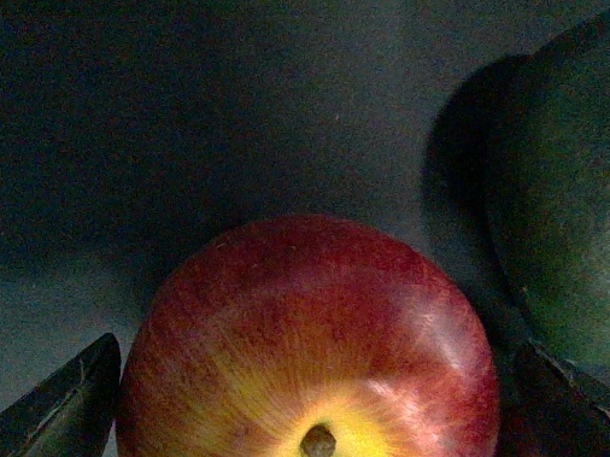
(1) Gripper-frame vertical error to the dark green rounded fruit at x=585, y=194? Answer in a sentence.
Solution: The gripper's vertical error to the dark green rounded fruit at x=585, y=194, expressed in its own frame, is 1.0 inches up.
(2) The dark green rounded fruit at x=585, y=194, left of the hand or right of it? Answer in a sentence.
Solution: In the photo, the dark green rounded fruit at x=585, y=194 is found to the right of the gripper.
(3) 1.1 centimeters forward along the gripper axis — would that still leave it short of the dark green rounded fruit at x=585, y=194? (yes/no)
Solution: yes
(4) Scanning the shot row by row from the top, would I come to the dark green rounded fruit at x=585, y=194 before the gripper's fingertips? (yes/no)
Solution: Yes.
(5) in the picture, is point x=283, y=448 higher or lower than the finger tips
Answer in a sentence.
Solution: In the picture, point x=283, y=448 appears lower than the finger tips.
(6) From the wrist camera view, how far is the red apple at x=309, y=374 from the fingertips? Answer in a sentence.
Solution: Right now, the red apple at x=309, y=374 is 1.2 inches from the gripper tips.
